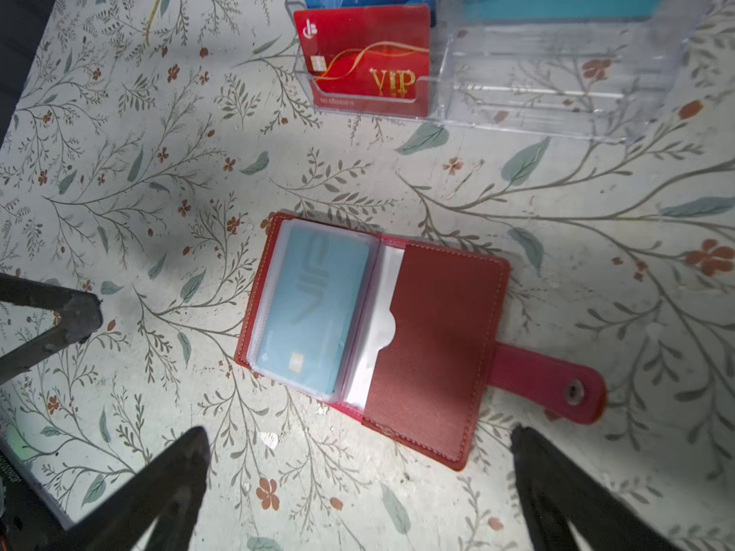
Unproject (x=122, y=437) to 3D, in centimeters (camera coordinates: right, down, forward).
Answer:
(-19.8, 12.3, 25.0)

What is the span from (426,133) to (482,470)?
18.3 centimetres

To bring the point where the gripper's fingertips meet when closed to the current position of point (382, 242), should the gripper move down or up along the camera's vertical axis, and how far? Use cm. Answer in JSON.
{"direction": "up", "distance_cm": 6.8}

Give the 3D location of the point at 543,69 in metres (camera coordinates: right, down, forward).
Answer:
(0.101, -0.111, 0.176)

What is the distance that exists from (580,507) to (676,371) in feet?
0.385

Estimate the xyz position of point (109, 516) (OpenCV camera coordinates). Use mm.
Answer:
(-52, 46, 62)

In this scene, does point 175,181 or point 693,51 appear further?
point 175,181

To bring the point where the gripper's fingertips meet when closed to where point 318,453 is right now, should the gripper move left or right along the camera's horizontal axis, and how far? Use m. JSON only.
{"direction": "left", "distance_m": 0.028}

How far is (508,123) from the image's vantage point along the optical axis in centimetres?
17.9

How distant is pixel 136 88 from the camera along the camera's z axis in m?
0.308

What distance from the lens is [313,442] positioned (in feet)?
0.637

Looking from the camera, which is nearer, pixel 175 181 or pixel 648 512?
pixel 648 512

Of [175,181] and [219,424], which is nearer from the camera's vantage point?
[219,424]

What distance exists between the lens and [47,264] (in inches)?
12.61

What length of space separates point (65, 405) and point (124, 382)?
0.257 ft

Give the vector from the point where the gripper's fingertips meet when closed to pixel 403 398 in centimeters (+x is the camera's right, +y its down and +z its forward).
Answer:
(2.2, 1.5, 7.6)

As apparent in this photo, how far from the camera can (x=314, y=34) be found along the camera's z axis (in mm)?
186

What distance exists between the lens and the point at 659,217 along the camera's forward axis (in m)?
0.150

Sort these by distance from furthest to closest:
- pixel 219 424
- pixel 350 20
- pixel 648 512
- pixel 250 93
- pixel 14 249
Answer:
pixel 14 249
pixel 250 93
pixel 219 424
pixel 350 20
pixel 648 512

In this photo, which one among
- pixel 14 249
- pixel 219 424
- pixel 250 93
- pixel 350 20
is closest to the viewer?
pixel 350 20

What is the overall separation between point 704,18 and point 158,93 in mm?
401

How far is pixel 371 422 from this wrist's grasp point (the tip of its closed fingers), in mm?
86

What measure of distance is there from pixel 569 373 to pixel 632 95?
0.139 m

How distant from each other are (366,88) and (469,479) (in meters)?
0.221

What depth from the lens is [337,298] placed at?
185 mm

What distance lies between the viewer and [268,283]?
0.207m

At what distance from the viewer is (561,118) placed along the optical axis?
169 millimetres
